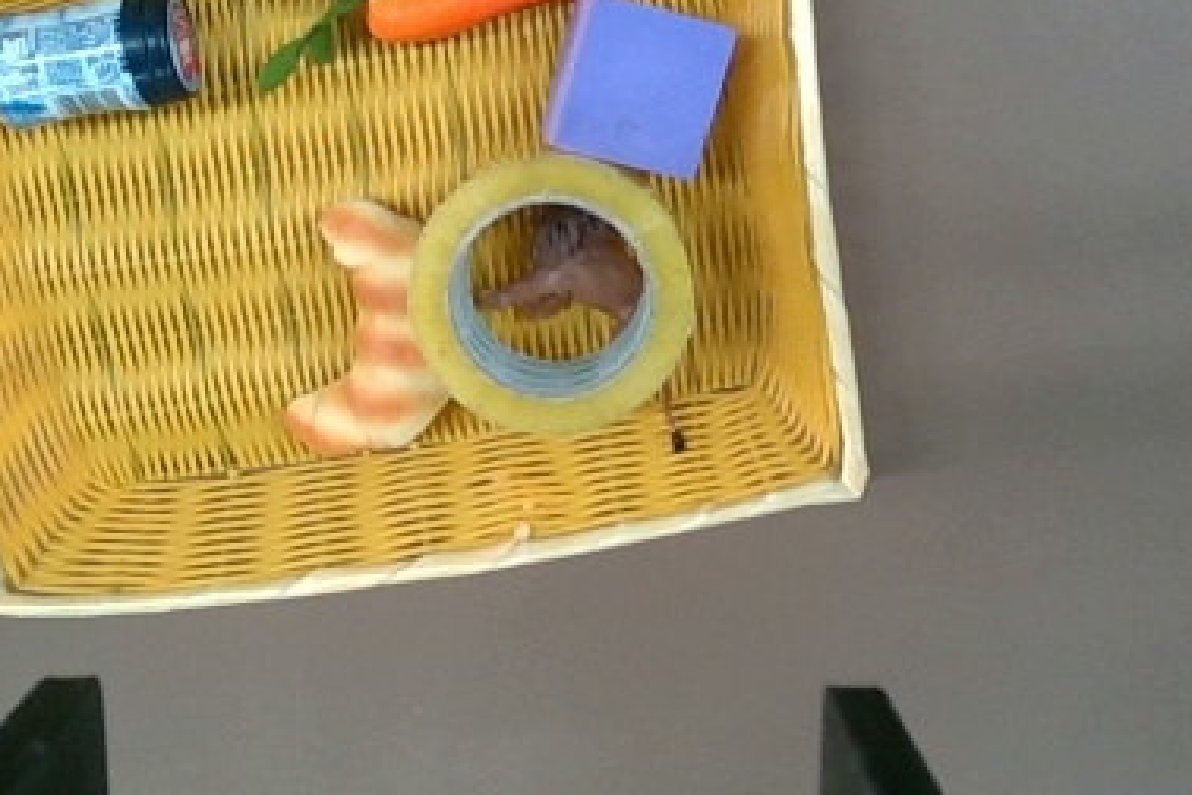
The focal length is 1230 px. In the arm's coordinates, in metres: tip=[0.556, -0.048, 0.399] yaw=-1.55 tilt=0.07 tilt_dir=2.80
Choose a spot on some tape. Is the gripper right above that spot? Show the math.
Tape: at (531, 392)
Spot straight below the gripper: (543, 256)
Error right in the image ~ -0.004 m
Error up in the image ~ -0.049 m
Image right, in the arm's axes = (cos(yaw), sin(yaw)) = (cos(-1.55), sin(-1.55)) = (0.021, -1.000)
Image up, in the arm's axes = (-sin(yaw), cos(yaw)) = (1.000, 0.021)
Move = error right * image right + error up * image up = -0.004 * (0.021, -1.000) + (-0.049) * (1.000, 0.021) = (-0.049, 0.003) m
Goal = tip + move = (0.556, -0.048) + (-0.049, 0.003) = (0.507, -0.045) m
Length of the move = sqrt((-0.049)**2 + 0.003**2) = 0.049 m
Lined up (within 0.02 m)? 0.049 >= 0.02, so no
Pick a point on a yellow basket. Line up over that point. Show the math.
Yellow basket: at (124, 288)
Spot straight below the gripper: (543, 256)
Error right in the image ~ -0.192 m
Error up in the image ~ -0.019 m
Image right, in the arm's axes = (cos(yaw), sin(yaw)) = (cos(-1.55), sin(-1.55)) = (0.021, -1.000)
Image up, in the arm's axes = (-sin(yaw), cos(yaw)) = (1.000, 0.021)
Move = error right * image right + error up * image up = -0.192 * (0.021, -1.000) + (-0.019) * (1.000, 0.021) = (-0.023, 0.192) m
Goal = tip + move = (0.556, -0.048) + (-0.023, 0.192) = (0.533, 0.144) m
Length of the move = sqrt((-0.023)**2 + 0.192**2) = 0.193 m
Lined up before the move (within 0.02 m)? 0.193 >= 0.02, so no
